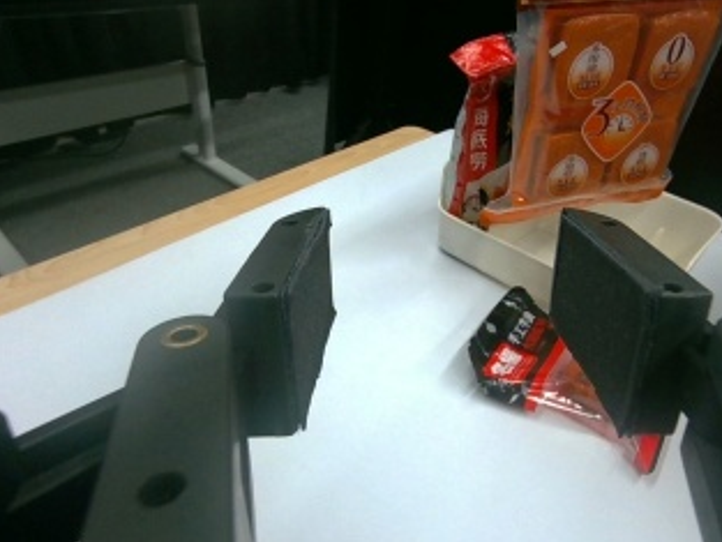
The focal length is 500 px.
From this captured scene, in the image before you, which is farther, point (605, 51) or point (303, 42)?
point (303, 42)

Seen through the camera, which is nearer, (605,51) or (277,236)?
(277,236)

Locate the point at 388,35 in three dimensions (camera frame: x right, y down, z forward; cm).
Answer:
(8.8, -72.9, 154.5)

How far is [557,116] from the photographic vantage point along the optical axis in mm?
374

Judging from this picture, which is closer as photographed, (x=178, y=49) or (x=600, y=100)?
(x=600, y=100)

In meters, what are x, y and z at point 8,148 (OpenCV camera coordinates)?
(-1.257, -0.439, 1.915)

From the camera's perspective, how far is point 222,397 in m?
0.06

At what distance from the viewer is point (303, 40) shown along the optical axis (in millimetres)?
2644

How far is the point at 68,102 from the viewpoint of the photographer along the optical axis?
5.326 feet

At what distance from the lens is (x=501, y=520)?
0.958 ft

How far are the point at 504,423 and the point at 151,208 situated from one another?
5.502 ft

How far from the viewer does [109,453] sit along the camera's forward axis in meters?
0.06

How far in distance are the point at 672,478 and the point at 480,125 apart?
0.31 meters

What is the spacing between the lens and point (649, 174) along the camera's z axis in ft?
1.36

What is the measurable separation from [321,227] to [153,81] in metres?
1.90

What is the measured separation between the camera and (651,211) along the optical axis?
1.524ft

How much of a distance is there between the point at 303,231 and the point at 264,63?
2695mm

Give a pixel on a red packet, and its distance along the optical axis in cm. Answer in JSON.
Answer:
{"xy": [480, 121], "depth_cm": 43.4}
